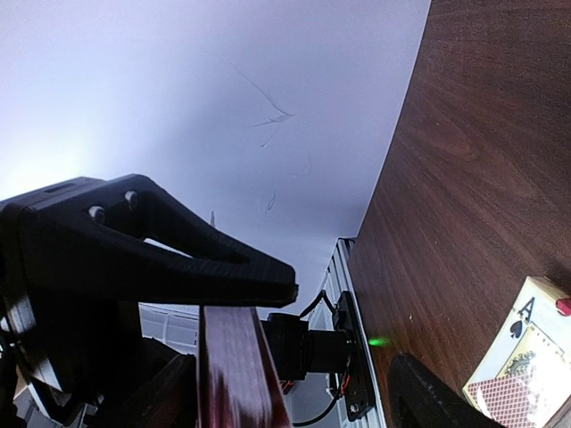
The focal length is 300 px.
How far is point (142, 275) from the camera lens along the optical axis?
0.070m

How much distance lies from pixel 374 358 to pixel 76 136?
1.932 feet

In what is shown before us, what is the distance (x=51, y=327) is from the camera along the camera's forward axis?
7.0cm

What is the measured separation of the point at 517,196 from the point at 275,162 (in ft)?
1.209

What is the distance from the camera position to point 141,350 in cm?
13.2

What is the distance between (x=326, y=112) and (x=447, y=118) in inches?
8.14

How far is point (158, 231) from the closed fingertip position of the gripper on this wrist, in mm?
72

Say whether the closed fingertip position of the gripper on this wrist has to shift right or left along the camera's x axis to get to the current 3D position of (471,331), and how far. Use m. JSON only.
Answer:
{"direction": "right", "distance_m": 0.138}

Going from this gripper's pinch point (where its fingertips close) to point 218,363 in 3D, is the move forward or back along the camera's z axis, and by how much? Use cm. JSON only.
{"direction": "back", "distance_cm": 3.5}

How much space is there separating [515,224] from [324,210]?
37.8cm

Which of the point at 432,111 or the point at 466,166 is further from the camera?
the point at 432,111

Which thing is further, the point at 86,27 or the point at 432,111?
the point at 86,27

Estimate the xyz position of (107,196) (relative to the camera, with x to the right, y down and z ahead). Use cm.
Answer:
(-5.9, -0.5, 8.5)

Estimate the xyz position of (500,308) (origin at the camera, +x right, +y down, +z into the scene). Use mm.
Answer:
(147, 68, 167)

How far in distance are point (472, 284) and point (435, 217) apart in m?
0.086

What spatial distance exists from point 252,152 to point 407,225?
0.868ft

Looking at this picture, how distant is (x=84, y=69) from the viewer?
37.5 centimetres

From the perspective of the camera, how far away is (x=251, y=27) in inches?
14.43

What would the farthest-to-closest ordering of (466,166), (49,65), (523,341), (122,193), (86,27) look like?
(49,65), (86,27), (466,166), (523,341), (122,193)

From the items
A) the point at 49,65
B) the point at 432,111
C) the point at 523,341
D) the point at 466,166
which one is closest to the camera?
the point at 523,341

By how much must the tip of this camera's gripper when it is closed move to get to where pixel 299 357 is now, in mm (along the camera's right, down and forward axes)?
(10, 132, 266)

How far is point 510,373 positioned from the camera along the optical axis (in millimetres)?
124

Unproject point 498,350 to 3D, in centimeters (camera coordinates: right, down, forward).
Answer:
(12.6, 8.4, 14.0)

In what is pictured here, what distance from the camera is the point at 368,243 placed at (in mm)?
430

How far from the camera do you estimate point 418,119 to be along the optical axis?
1.063 ft

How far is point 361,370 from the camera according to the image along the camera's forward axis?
0.345 m

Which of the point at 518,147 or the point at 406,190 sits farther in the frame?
the point at 406,190
